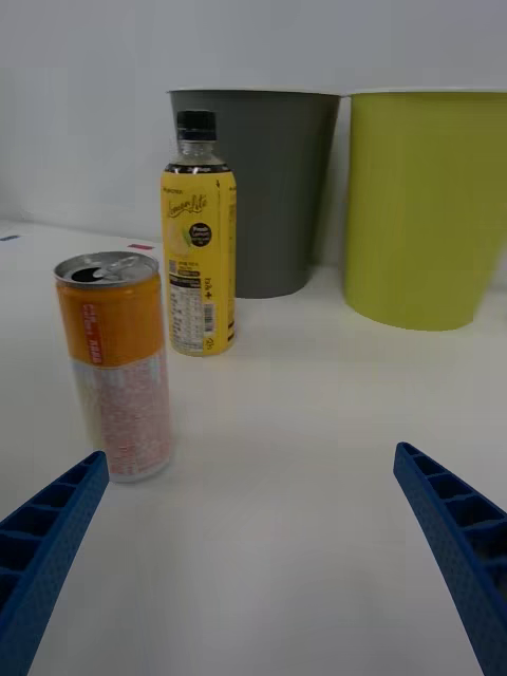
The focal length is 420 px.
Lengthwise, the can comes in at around 5 inches.
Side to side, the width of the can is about 2 inches.
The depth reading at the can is 8 inches.
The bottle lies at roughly 13 inches from the camera.
